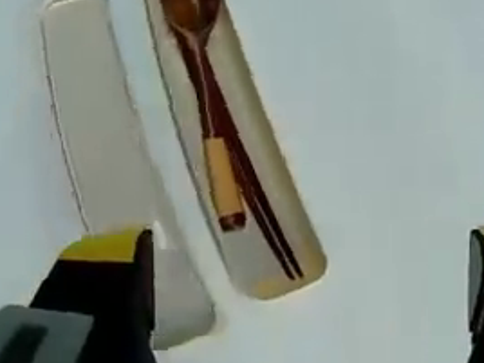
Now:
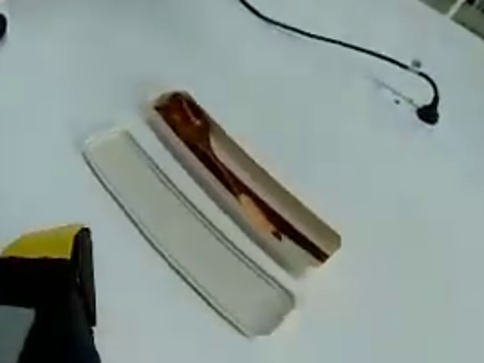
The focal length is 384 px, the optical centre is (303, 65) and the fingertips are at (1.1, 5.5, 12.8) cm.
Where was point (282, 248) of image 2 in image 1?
[235, 243]
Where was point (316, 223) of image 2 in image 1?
[302, 219]
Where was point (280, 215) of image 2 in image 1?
[261, 188]
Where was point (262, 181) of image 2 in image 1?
[257, 125]
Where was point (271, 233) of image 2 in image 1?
[231, 214]
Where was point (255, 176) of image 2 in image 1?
[251, 112]
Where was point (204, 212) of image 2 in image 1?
[155, 144]
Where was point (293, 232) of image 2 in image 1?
[267, 216]
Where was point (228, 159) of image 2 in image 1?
[226, 74]
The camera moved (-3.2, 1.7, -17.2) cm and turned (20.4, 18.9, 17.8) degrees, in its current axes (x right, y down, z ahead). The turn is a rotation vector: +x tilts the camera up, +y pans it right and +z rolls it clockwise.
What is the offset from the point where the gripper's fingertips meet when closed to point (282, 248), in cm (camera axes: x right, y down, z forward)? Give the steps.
Same point in image 1: (235, 243)
Lens distortion: significant, but it mostly cancels in the depth
With the camera's turn undone = (235, 243) rotated by (-20.4, -18.9, -17.8) degrees = (161, 535)
Shift in y = 535 - 248 = 287 px
Pixels from centre = 535 - 65 = 470 px
Depth = (focal length × move down - pixels from centre × move ahead) / shift = (384 × 1.7 - 470 × (-17.2)) / 287 = (652.8 - (-8084)) / 287 = 8736.8 / 287 = 30.4 cm
Right of the camera ≈ -1.8 cm
Down from the camera ≈ 15.8 cm
From the fingertips = (right, down, depth) - fingertips = (-1.8, 15.8, 30.4) - (1.1, 5.5, 12.8) = (-2.9, 10.3, 17.6) cm
Between the fingers? no
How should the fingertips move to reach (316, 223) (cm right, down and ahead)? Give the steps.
Same point in image 1: (302, 219)
Lens distortion: small
With the camera's turn undone = (302, 219) rotated by (-20.4, -18.9, -17.8) degrees = (243, 437)
Shift in y = 437 - 223 = 214 px
Pixels from centre = 437 - 65 = 372 px
Depth = (focal length × move down - pixels from centre × move ahead) / shift = (384 × 1.7 - 372 × (-17.2)) / 214 = (652.8 - (-6398.4)) / 214 = 7051.2 / 214 = 32.9 cm
Right of the camera ≈ 1.2 cm
Down from the camera ≈ 14.4 cm
From the fingertips = (right, down, depth) - fingertips = (1.2, 14.4, 32.9) - (1.1, 5.5, 12.8) = (0.1, 8.9, 20.1) cm
Between the fingers? no
